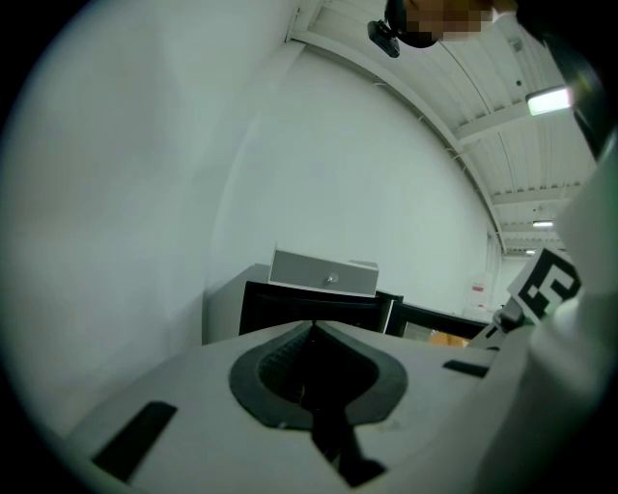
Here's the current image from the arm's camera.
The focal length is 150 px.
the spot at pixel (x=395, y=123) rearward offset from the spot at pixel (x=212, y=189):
0.410 meters
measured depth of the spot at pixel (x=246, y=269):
0.520 meters
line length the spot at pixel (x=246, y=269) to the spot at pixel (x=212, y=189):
0.328 meters
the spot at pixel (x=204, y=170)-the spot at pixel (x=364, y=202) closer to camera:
The spot at pixel (x=204, y=170)
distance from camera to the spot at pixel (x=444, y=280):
1.003 meters
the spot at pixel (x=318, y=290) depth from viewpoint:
0.277 meters
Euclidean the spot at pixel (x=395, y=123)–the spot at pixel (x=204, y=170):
1.378 meters
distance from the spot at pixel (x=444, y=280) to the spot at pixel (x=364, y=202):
1.089 meters
